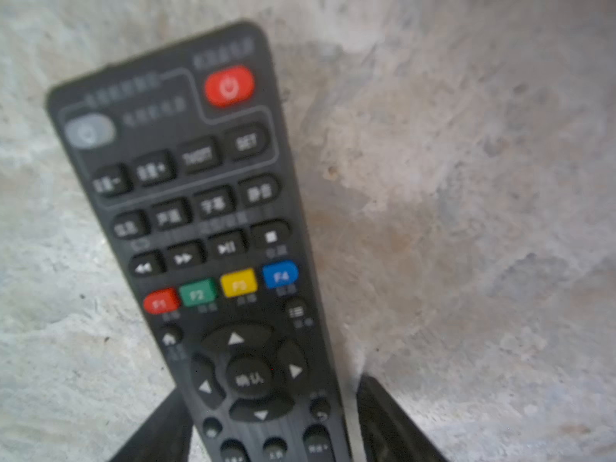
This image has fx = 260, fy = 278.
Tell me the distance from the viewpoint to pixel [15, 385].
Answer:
81 mm.
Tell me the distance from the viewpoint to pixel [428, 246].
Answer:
80 mm.
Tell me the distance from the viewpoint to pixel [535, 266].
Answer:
85 mm.
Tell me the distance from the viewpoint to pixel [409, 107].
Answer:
68 mm.
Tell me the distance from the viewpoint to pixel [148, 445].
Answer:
54 mm.
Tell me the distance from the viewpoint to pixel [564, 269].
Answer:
86 mm.
